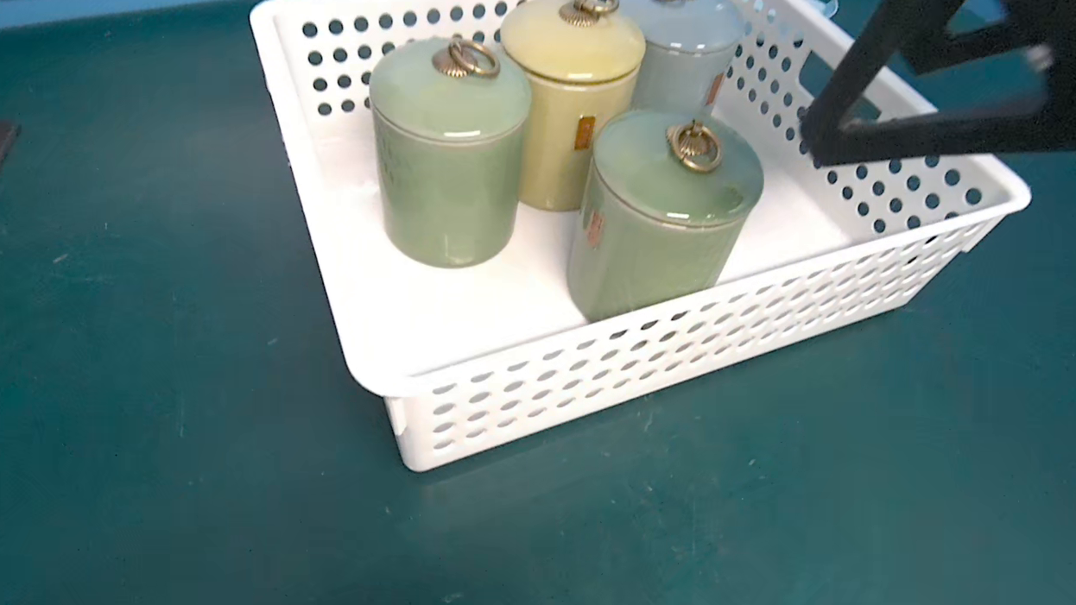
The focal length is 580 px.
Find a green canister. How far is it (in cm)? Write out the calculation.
Pixel: (446, 91)
Endpoints: (376, 151), (522, 151)
Size in pixels = 522 − 376 = 146 px
Physical size ≈ 7.2 cm
Distance = focal length × physical size / size in pixels = 580 × 7.2 / 146 = 28.6 cm
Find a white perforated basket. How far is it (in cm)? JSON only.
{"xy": [802, 286], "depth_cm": 26.5}
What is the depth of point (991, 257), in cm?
37.6
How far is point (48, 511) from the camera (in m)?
0.235
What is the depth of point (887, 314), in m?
0.340
